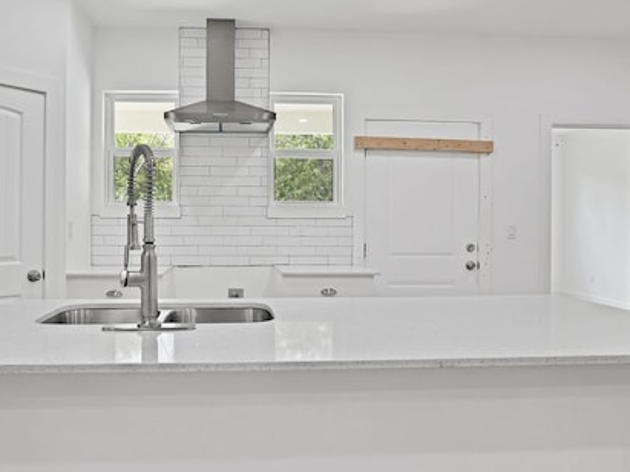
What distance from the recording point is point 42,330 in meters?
1.46

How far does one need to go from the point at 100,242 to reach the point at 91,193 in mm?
394

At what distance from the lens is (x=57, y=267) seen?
316cm

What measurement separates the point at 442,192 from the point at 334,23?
1.62 metres

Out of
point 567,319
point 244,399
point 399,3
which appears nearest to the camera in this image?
point 244,399

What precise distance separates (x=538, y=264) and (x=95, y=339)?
4.08 m

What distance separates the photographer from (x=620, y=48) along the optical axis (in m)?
4.74

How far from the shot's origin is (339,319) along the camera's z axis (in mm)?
1747

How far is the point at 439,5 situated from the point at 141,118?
7.85 ft

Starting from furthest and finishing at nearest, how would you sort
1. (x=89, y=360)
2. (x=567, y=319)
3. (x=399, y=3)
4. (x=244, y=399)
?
(x=399, y=3)
(x=567, y=319)
(x=244, y=399)
(x=89, y=360)

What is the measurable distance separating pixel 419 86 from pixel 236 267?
2109 mm

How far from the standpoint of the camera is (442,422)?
153cm

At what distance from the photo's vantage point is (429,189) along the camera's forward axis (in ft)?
14.7

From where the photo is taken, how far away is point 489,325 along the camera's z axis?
1698mm

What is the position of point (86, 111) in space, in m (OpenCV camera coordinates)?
(-1.75, -0.96, 3.80)

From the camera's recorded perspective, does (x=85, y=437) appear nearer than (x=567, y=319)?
Yes

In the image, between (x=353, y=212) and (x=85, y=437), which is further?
(x=353, y=212)

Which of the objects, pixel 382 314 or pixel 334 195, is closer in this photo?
pixel 382 314

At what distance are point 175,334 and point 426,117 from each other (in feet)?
11.4

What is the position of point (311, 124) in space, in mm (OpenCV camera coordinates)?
(-37, -915, 4303)

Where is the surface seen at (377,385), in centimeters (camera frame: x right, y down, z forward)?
(17, 42, 149)

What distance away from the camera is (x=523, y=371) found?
1.57m

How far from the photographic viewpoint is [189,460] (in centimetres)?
139
